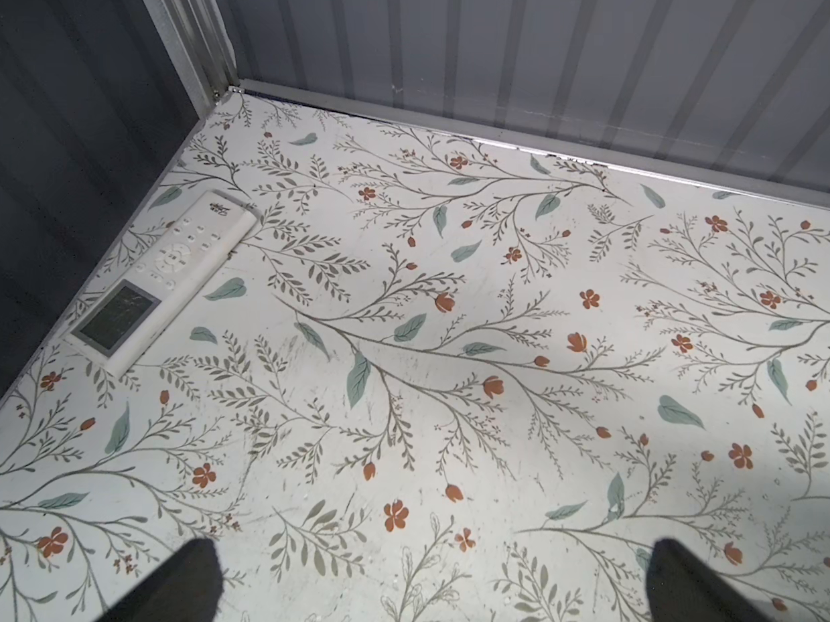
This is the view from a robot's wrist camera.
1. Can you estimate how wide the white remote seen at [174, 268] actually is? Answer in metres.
Around 0.053m.
